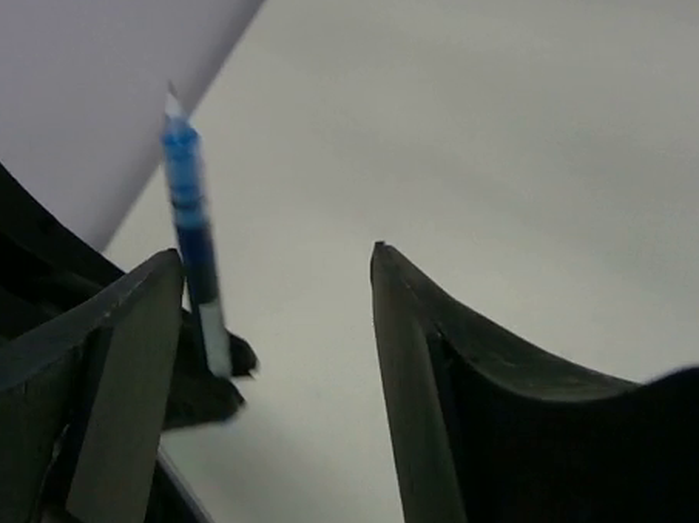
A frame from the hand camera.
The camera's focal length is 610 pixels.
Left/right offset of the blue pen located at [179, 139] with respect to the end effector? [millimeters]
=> left by 21 mm
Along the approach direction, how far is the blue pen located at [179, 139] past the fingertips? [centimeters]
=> 1.3 cm
